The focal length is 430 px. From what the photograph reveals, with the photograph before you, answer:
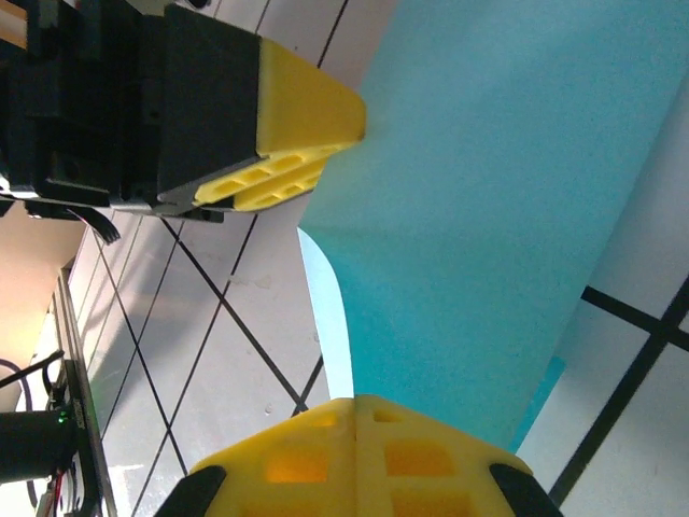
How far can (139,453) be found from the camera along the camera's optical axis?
0.311 metres

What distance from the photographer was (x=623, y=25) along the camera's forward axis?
0.117 meters

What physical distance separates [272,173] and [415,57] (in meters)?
0.062

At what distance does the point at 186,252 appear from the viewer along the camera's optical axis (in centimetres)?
31.7

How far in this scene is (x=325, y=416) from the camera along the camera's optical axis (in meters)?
0.081

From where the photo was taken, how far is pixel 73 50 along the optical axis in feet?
0.414

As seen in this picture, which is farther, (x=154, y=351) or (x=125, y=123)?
(x=154, y=351)

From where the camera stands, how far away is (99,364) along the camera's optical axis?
16.55 inches

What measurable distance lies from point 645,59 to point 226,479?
5.54 inches

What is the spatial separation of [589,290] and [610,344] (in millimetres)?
15

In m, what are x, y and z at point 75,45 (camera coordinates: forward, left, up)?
(0.126, 0.080, 0.065)

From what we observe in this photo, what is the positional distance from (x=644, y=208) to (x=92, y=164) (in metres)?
0.161

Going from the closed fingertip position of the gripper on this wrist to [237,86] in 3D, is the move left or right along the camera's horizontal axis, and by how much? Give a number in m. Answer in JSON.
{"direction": "left", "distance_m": 0.034}

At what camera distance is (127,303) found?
0.394m

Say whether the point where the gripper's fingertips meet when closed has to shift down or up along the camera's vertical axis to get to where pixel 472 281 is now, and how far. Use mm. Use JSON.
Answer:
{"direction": "up", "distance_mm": 29}

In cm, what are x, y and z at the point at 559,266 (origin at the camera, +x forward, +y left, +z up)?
(11.5, -5.8, -0.1)

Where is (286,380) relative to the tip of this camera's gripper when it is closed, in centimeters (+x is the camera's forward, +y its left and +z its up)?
(11.0, 2.9, -2.2)

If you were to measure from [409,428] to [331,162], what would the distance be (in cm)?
9.6

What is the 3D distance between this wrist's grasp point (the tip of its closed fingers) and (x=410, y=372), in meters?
0.032

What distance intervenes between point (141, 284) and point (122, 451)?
13.7cm

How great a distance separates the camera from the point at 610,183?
0.374 ft

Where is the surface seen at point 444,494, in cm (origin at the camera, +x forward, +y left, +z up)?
(5.7, -1.4, -3.1)

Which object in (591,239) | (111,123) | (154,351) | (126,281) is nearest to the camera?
(591,239)

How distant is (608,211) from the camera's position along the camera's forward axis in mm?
113

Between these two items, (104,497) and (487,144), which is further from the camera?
(104,497)

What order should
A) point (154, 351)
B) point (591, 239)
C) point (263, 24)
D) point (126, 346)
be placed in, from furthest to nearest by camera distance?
point (126, 346) → point (154, 351) → point (263, 24) → point (591, 239)

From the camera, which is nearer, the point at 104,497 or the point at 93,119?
the point at 93,119
